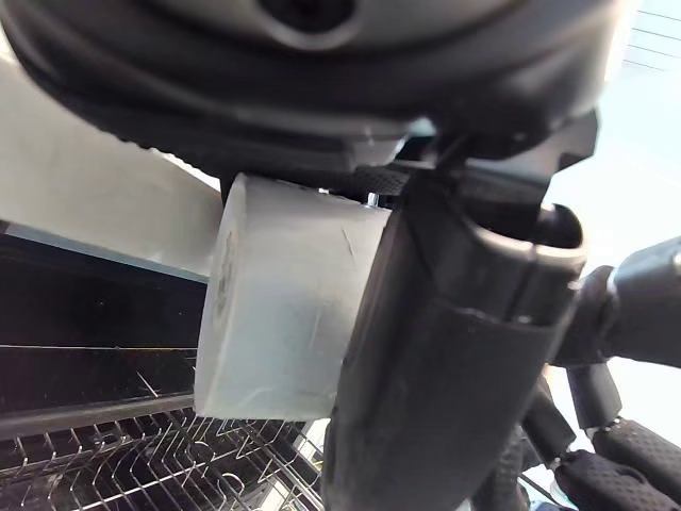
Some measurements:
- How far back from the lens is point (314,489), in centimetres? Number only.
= 56.1
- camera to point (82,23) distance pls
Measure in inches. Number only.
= 1.6
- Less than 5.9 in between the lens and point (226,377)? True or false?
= True.
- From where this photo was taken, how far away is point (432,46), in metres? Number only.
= 0.044
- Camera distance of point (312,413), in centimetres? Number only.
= 8.3
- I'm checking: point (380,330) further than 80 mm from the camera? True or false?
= False.
